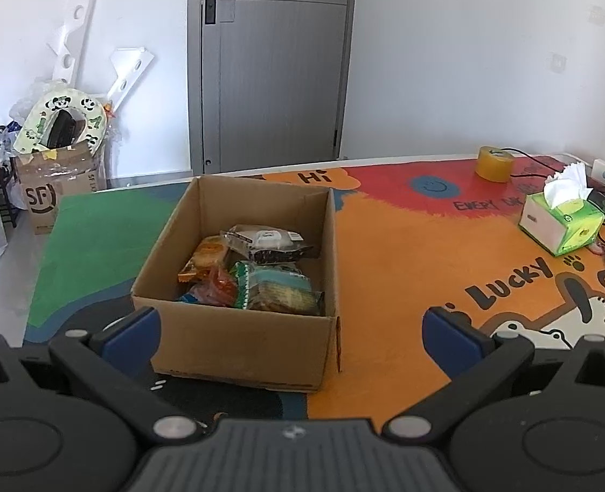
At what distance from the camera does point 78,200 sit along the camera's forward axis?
22.00 inches

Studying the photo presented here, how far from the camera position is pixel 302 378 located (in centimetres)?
30.7

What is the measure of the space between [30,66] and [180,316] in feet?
6.157

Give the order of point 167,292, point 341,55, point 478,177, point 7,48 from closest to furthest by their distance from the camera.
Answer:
point 167,292, point 478,177, point 7,48, point 341,55

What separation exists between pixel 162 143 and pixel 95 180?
43.8 centimetres

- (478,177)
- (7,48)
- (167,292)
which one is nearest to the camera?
(167,292)

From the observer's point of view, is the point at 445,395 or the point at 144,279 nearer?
the point at 445,395

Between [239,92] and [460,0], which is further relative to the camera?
[239,92]

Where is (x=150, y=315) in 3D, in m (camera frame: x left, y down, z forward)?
(0.049, 0.023, 0.122)

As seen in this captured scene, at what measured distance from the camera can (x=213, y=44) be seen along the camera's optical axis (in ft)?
5.650

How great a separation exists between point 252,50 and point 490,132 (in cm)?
122.9

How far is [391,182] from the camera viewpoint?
2.242 ft

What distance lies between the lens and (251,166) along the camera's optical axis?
2183 mm

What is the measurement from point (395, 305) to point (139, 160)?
5.986ft

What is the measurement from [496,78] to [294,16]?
112.9 centimetres

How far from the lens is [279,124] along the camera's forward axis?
210.1 centimetres

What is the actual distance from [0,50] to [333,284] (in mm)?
1988

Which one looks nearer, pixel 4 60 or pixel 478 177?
pixel 478 177

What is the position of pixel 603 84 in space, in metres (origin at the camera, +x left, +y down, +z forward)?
(-0.769, -0.388, 0.743)

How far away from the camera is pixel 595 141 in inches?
32.04

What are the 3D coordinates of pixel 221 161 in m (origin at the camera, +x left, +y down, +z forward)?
(0.437, -0.451, 2.094)

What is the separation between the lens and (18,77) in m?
1.428

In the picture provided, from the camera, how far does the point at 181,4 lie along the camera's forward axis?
155.1 centimetres
